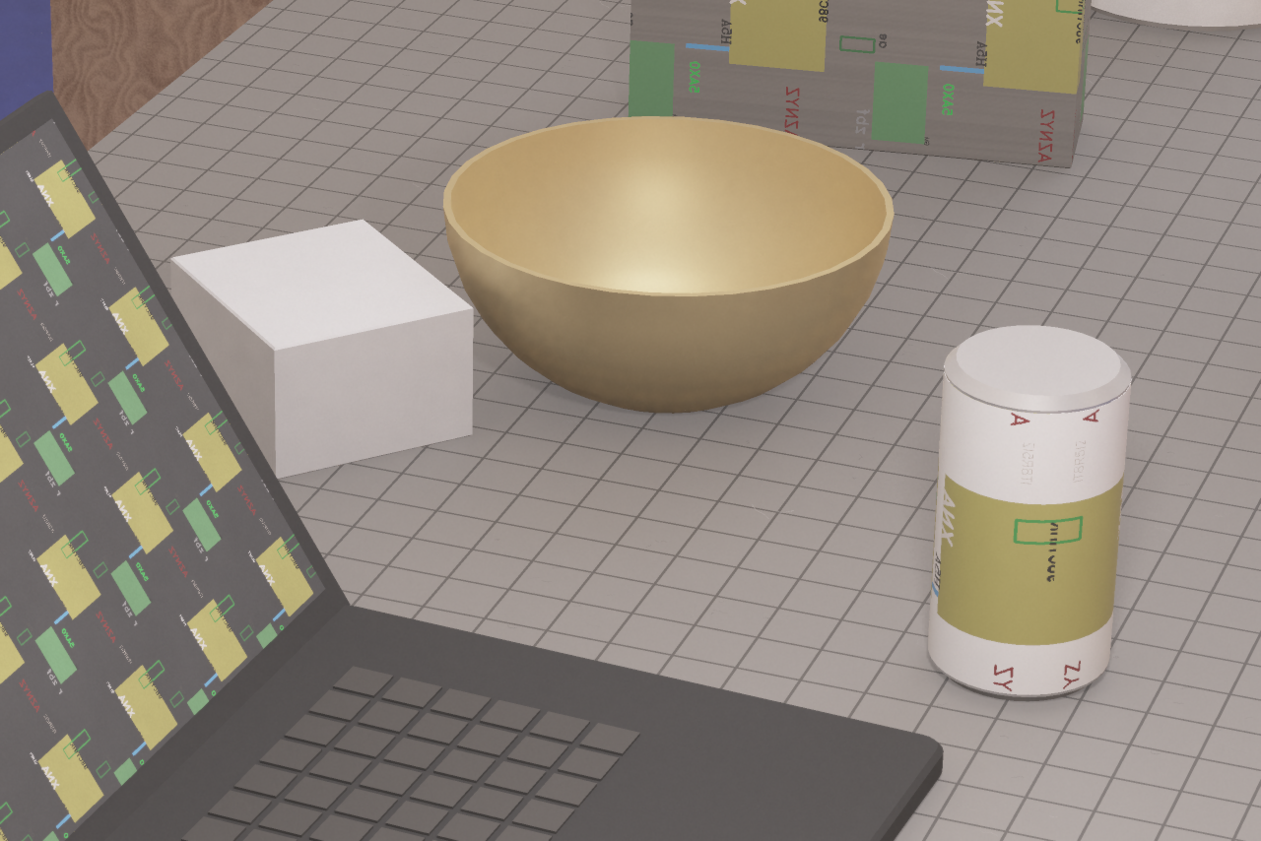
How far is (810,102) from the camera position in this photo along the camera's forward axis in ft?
6.922

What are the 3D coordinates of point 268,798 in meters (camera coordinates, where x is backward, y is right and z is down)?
(-1.565, -0.122, 0.128)

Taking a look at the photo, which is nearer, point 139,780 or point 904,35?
point 139,780

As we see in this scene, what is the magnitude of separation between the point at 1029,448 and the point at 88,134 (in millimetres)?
2188

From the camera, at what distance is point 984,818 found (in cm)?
158.7

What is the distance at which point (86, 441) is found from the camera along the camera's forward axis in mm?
1600

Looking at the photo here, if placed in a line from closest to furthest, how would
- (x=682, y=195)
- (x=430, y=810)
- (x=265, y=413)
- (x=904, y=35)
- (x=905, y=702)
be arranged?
(x=430, y=810)
(x=905, y=702)
(x=265, y=413)
(x=682, y=195)
(x=904, y=35)

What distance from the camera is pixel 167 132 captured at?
211.6 centimetres

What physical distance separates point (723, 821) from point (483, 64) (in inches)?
28.26

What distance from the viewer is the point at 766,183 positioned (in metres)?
1.942

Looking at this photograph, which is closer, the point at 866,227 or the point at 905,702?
the point at 905,702

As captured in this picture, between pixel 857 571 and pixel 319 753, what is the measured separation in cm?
25.4

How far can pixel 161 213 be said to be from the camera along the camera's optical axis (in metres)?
2.034

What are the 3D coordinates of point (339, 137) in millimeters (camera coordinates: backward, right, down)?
(-2116, -133, -130)

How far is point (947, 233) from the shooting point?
2.033 m

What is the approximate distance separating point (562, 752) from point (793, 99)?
586mm

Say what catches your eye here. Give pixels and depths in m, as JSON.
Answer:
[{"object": "box", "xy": [331, 345], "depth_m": 1.791}, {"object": "can", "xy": [1028, 511], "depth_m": 1.622}]

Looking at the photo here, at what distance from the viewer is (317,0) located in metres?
2.271
